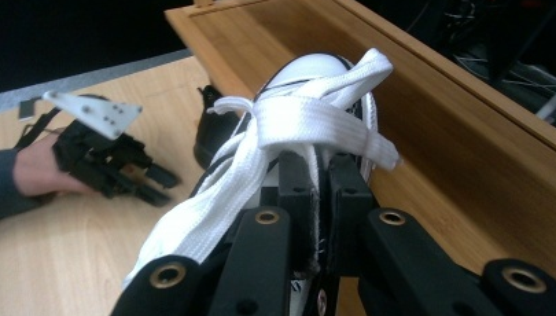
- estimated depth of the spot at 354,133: 0.101 metres.
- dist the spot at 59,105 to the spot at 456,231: 0.351 metres.
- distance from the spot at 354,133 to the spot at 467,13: 1.984 metres.
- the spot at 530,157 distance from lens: 0.235 metres.
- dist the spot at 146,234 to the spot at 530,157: 0.408 metres.
